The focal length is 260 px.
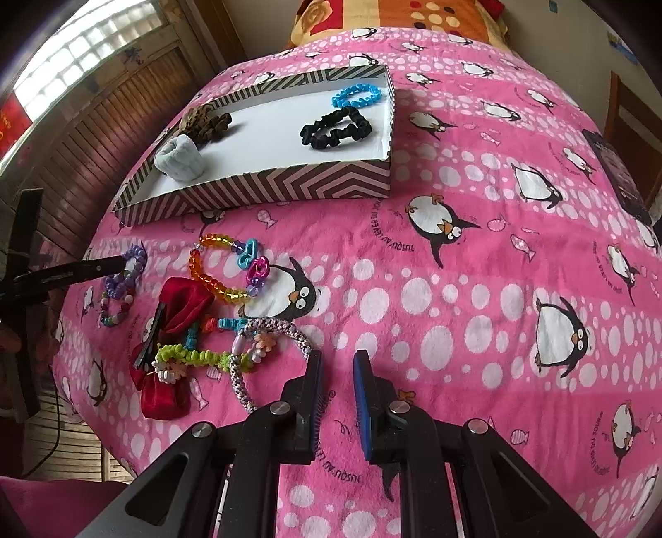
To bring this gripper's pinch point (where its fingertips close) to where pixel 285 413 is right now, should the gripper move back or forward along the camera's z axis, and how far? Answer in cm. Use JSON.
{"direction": "back", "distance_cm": 5.3}

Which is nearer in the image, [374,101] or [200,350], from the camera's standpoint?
[200,350]

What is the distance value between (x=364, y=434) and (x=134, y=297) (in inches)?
9.83

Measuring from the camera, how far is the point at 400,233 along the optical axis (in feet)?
0.534

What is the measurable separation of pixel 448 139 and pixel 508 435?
24.6 centimetres

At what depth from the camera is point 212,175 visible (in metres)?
0.239

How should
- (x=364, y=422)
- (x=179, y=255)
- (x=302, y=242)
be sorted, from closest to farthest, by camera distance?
(x=364, y=422) → (x=302, y=242) → (x=179, y=255)

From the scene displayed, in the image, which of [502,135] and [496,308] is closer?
[496,308]

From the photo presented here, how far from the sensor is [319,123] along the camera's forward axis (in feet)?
0.720

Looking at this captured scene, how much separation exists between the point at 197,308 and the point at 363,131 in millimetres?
203

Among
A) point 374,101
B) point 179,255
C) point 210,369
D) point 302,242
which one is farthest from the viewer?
point 374,101

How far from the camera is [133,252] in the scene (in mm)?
223

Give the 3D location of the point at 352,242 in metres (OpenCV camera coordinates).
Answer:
(0.013, -0.034, 0.168)

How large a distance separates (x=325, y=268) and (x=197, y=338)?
4.11 inches

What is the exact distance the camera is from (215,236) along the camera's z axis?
7.49 inches

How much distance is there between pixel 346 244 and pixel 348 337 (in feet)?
0.205

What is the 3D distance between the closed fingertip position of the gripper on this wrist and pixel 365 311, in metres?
0.037

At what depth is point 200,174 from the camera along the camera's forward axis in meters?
0.242

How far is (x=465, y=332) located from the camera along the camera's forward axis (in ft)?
0.425

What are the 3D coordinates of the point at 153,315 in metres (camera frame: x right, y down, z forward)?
(-0.159, 0.019, 0.184)

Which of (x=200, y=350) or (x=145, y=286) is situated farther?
(x=145, y=286)

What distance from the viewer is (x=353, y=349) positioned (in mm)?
141

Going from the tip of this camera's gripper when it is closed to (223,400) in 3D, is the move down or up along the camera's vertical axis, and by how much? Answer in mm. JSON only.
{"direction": "down", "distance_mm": 31}

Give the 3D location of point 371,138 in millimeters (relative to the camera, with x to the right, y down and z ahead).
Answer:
(36, -145, 206)

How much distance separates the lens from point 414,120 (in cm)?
21.5

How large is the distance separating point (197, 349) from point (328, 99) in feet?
1.045

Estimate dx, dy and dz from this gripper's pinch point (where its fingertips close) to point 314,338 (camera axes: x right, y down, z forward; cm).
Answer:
(-1.2, -1.0, 1.8)
